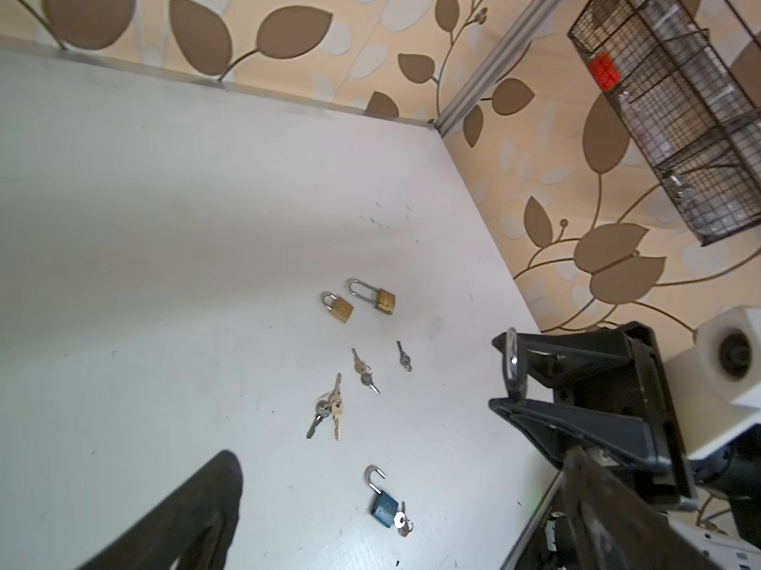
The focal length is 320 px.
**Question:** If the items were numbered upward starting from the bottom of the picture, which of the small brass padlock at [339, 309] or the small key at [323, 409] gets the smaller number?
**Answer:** the small key

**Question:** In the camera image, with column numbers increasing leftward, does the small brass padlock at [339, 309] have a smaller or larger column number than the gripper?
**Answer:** larger

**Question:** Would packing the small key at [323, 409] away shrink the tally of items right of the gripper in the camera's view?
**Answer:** no

